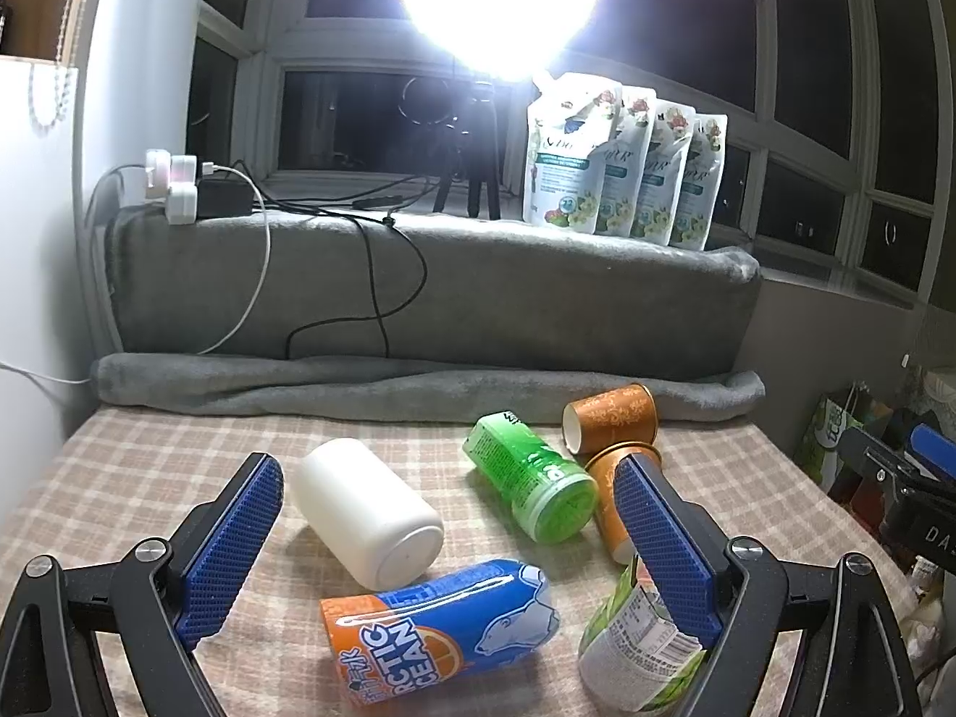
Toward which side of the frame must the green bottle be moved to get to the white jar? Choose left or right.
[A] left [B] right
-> A
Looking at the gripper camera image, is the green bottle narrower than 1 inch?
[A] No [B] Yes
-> A
